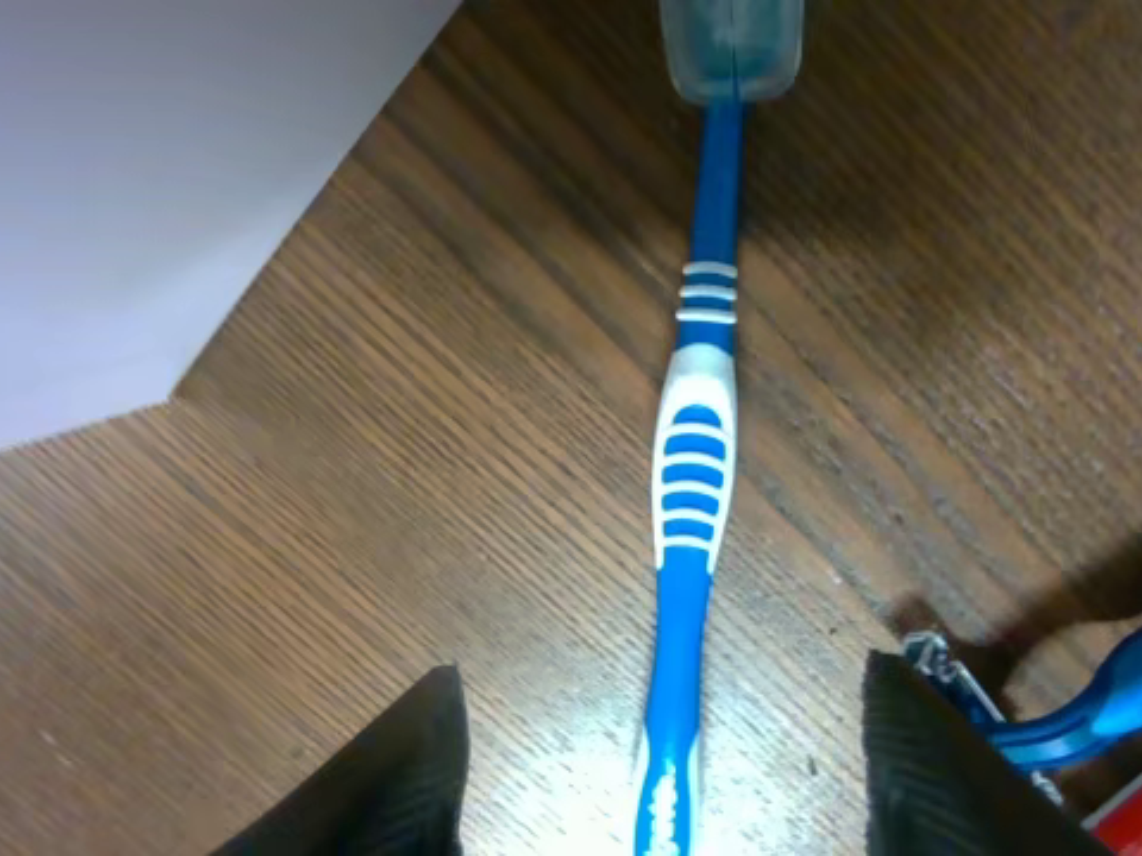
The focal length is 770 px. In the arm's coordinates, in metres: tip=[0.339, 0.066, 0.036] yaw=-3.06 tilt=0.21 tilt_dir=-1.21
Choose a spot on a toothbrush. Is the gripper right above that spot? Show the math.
Toothbrush: pixel (693, 436)
Spot straight below the gripper: (648, 582)
Gap right in the picture ≈ 0.007 m
Gap up in the picture ≈ 0.027 m
Picture right, in the arm's axes = (cos(yaw), sin(yaw)) = (cos(-3.06), sin(-3.06)) = (-0.997, -0.082)
Picture up, in the arm's axes = (-sin(yaw), cos(yaw)) = (0.082, -0.997)
Move = gap right × picture right + gap up × picture up = 0.007 × (-0.997, -0.082) + 0.027 × (0.082, -0.997) = (-0.005, -0.027) m
Target = tip + move = (0.339, 0.066) + (-0.005, -0.027) = (0.334, 0.039) m
Distance to move = √((-0.005)² + (-0.027)²) = 0.027 m
Lined up (within 0.02 m)? 0.027 ≥ 0.02, so no
